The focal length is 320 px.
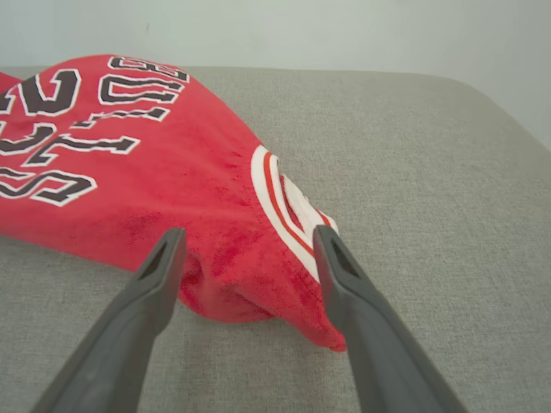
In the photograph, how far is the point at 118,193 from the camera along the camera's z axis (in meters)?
0.16

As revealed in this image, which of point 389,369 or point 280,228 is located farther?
point 280,228

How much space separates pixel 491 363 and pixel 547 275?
8.7 centimetres

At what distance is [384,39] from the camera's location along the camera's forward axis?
1.927 ft

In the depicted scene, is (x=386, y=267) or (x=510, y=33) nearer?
(x=386, y=267)

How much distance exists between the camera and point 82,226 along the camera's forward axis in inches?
5.99

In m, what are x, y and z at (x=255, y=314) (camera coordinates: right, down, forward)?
(-0.010, 0.056, 0.161)

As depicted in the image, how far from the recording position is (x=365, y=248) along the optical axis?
209 mm

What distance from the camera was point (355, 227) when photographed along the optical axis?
22.0 cm

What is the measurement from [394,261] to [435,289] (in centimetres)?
2.8

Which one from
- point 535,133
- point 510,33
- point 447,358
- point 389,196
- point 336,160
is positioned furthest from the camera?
point 535,133

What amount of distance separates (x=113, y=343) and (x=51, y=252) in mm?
166

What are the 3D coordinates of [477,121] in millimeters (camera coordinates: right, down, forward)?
(223, -93, 362)

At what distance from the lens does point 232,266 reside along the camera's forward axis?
144 millimetres

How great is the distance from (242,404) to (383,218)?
0.497ft

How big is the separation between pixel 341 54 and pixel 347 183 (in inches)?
17.19

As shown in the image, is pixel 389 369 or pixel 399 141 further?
pixel 399 141

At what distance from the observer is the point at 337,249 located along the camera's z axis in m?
0.10

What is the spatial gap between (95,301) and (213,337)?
0.238 ft

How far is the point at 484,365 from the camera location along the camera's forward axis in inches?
6.46

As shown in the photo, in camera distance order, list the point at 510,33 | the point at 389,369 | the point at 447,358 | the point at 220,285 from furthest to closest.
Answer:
1. the point at 510,33
2. the point at 447,358
3. the point at 220,285
4. the point at 389,369

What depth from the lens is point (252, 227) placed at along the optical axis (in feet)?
0.50

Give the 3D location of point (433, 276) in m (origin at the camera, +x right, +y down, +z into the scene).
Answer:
(0.099, 0.044, 0.200)
